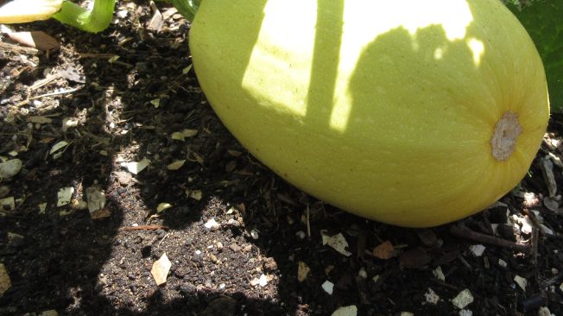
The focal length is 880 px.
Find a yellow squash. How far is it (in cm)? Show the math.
Location: (373, 81)
Endpoints: (198, 12), (538, 144)
Size in pixels = sqrt((538 - 198)**2 + (144 - 12)**2) = 365 px
Physical size ~ 22.6 cm
Distance from the camera = focal length * physical size / size in pixels = 880 * 22.6 / 365 = 54.5 cm
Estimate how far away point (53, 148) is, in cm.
60.9
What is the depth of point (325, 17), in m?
0.547
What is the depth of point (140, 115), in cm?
64.8
